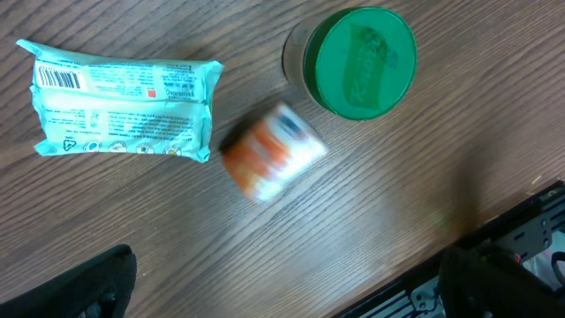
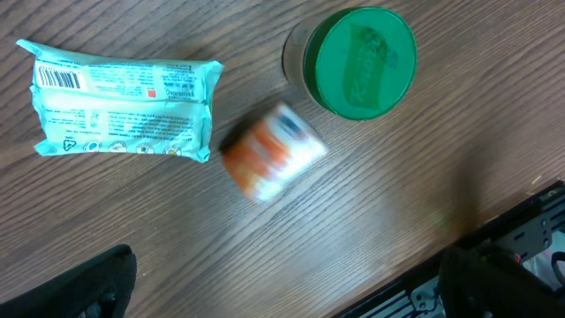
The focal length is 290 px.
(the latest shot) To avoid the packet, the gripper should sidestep right.
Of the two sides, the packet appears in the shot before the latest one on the left.
